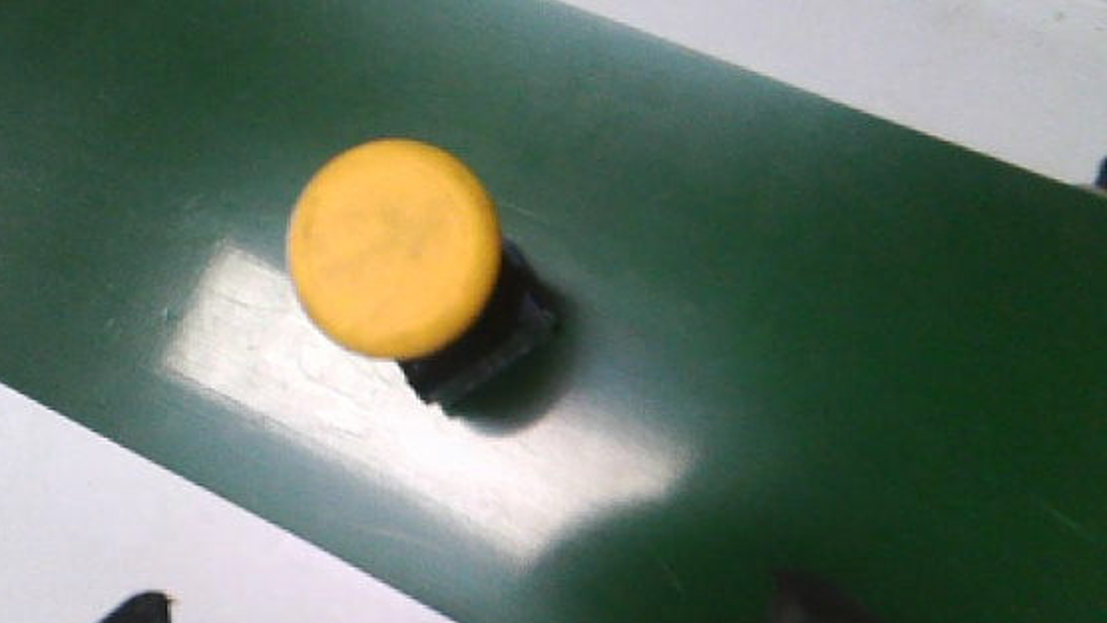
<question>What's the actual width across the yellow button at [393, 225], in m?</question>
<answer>Roughly 0.034m</answer>
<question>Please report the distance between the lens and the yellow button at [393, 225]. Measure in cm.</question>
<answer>Roughly 15.4cm</answer>
